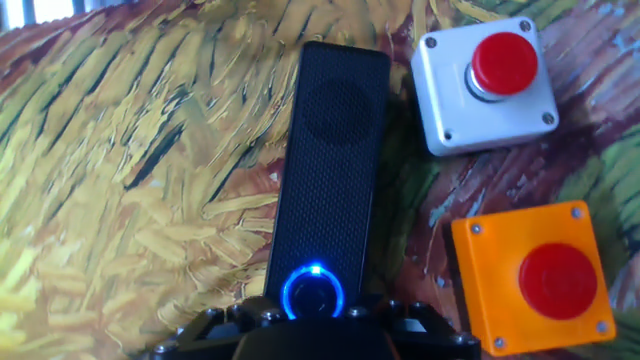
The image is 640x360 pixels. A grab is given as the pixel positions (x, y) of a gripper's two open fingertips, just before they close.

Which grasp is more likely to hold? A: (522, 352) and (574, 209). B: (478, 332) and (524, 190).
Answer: A

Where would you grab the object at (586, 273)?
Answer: [[543, 336], [552, 223]]

